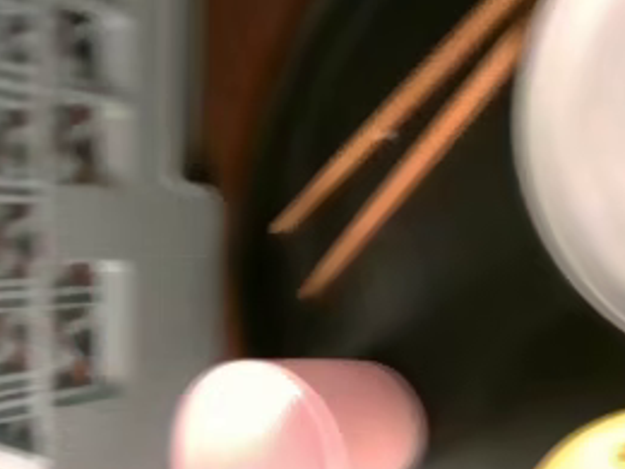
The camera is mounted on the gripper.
- Next, the distance between the spot at column 390, row 294 and the spot at column 195, row 162. Give it in centimeters.
- 13.0cm
- Which sits further from the lens, the spot at column 390, row 294 or the spot at column 198, row 73?
- the spot at column 198, row 73
- Find the depth of the spot at column 157, row 328. Give it in centimeters.
- 38.0cm
- How much distance separates the camera from the spot at column 231, row 398? Give it in centimeters.
- 30.6cm
- How far does the spot at column 349, row 34 lie from the point of view of this shot? Give it in centimeters.
- 36.6cm
- What's the depth of the spot at column 195, row 162 in this frame? Give it in centimeters.
- 41.2cm
- In this picture, how far from the camera is the spot at column 118, row 95? Give it in centimeters.
- 36.7cm
